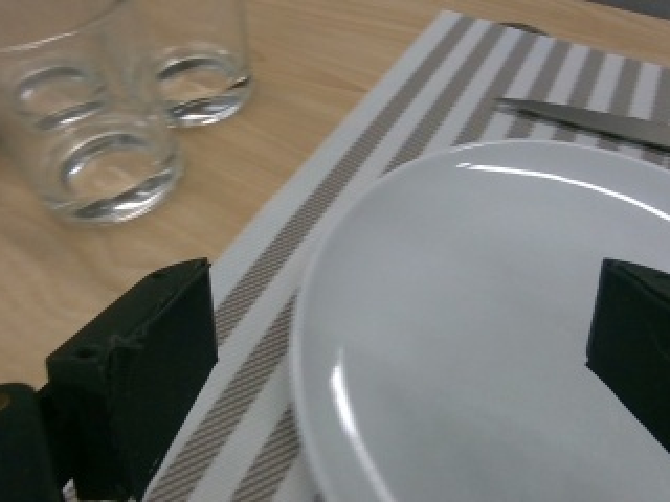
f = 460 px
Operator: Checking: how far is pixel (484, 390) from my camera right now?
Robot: Somewhere near 6 in.
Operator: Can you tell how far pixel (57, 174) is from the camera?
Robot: It's 7 in away.
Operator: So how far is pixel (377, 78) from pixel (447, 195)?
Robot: The distance is about 4 in.
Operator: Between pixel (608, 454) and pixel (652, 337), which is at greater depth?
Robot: It's pixel (608, 454).
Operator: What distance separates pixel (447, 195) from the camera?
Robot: About 8 in from the camera.
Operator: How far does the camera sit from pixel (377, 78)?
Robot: The depth is 11 in.
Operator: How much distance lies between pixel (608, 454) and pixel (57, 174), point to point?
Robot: My estimate is 9 in.
